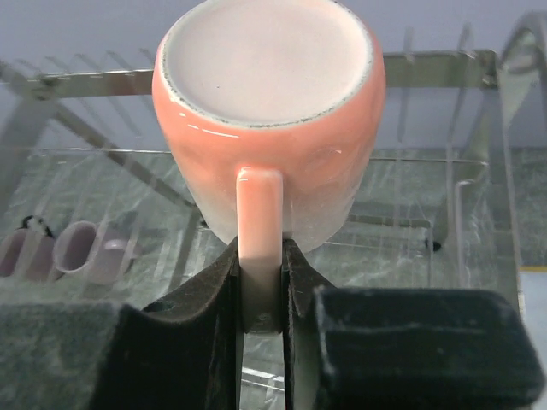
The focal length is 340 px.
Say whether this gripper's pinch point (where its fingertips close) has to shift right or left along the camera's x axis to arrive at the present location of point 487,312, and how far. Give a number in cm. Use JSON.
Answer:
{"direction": "right", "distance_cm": 2.3}

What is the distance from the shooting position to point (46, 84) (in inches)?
11.59

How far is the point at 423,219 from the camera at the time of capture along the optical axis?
0.525 meters

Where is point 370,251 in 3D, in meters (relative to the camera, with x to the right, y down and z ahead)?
(0.142, 0.077, 0.526)

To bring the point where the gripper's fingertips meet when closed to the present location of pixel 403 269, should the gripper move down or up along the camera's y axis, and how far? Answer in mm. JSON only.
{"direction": "down", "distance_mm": 84}

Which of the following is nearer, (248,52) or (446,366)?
(446,366)

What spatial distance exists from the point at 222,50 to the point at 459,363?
0.112 m

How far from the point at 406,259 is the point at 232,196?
1.486 ft

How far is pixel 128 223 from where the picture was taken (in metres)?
0.660

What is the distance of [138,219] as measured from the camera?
65.4cm

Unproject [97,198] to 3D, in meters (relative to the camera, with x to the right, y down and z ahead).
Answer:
(-0.384, -0.008, 0.705)

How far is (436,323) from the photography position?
3.2 centimetres

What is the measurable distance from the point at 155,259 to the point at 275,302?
1.815 ft

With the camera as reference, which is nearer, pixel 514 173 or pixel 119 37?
pixel 119 37

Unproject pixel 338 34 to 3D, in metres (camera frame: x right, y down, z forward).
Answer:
(0.020, -0.058, 0.116)

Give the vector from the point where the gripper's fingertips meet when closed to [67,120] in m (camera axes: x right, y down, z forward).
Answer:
(-0.207, -0.097, 0.178)

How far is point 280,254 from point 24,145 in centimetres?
28.9

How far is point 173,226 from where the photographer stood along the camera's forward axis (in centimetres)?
63.1

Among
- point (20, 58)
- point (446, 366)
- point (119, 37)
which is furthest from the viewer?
point (20, 58)

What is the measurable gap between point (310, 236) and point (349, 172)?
0.122 ft

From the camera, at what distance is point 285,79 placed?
107 mm

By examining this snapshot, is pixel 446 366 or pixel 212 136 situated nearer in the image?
pixel 446 366

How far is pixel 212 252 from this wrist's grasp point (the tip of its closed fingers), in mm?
461

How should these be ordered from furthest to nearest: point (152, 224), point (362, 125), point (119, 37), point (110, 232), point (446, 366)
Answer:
point (152, 224)
point (110, 232)
point (119, 37)
point (362, 125)
point (446, 366)

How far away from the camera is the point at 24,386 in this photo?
2.8 centimetres

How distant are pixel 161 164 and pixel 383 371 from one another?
28.48 inches

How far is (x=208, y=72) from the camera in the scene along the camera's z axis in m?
0.109
